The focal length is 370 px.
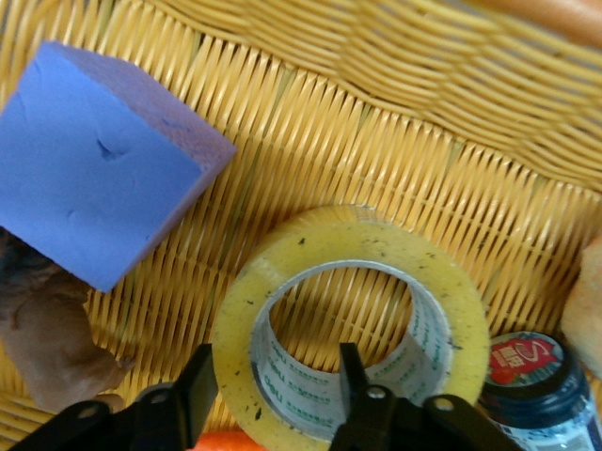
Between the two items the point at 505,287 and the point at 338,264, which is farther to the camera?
the point at 505,287

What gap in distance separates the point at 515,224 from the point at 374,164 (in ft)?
0.25

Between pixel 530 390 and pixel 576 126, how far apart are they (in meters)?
0.11

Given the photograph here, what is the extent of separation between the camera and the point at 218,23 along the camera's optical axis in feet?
0.50

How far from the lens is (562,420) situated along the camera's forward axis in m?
0.15

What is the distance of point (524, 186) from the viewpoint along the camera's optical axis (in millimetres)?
176

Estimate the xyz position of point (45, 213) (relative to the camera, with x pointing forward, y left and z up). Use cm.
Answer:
(11.8, 8.4, 0.4)

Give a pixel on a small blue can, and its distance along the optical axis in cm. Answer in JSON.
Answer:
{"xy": [531, 381], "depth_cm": 16.3}

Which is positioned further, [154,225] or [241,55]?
[241,55]

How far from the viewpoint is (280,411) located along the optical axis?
0.505 feet

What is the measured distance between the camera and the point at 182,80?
166mm

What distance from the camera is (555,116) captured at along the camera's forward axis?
13.9cm

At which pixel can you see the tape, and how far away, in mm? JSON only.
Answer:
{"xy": [236, 320], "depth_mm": 136}

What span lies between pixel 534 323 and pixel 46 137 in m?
0.23

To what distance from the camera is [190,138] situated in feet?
0.43

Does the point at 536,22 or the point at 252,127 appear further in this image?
the point at 252,127

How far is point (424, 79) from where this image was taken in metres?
0.14

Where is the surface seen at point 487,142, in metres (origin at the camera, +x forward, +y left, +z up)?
(0.167, -0.085, 0.039)

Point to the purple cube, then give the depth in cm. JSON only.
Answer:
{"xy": [89, 174], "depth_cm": 11.5}

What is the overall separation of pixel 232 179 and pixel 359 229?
0.08 meters
